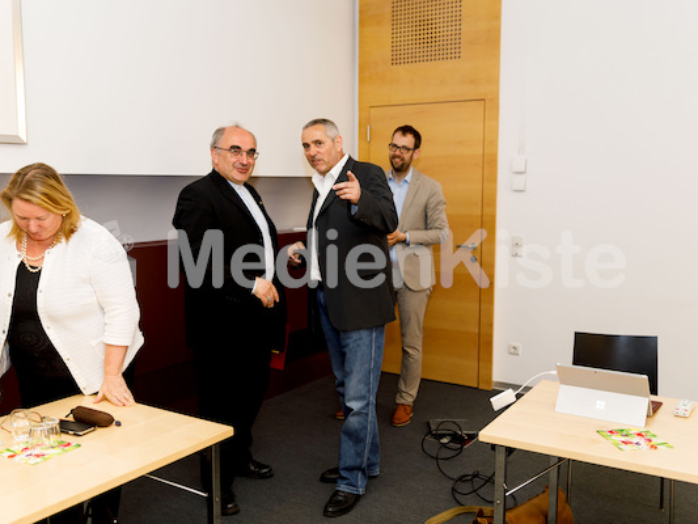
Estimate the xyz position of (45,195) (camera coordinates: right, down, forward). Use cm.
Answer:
(-94, -21, 201)

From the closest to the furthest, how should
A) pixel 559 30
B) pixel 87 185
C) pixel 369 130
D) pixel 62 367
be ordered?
pixel 62 367 < pixel 87 185 < pixel 559 30 < pixel 369 130

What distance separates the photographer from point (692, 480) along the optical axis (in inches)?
67.7

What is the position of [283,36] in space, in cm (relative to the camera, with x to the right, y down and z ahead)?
(-44, -151, 431)

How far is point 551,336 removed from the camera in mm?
4558

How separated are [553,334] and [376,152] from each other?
1933 millimetres

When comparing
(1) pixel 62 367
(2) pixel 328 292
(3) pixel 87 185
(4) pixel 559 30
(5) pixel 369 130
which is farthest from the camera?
(5) pixel 369 130

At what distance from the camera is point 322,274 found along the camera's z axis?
2914 millimetres

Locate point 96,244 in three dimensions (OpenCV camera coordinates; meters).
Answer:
(-0.82, -0.06, 2.10)

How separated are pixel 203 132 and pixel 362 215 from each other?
62.0 inches

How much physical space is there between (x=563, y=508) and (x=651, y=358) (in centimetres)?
69

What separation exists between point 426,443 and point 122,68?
8.60 ft

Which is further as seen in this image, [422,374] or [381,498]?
[422,374]

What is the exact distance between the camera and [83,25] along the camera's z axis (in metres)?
3.05

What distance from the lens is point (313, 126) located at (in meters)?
2.82

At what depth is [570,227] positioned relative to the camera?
4413 millimetres

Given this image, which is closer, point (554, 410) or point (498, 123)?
point (554, 410)

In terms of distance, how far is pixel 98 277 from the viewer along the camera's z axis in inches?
81.9

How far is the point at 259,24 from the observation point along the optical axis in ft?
13.4

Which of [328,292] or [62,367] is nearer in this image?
[62,367]

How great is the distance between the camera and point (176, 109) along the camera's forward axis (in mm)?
3569

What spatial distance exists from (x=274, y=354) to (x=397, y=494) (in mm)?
910

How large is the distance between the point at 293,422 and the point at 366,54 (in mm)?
2904
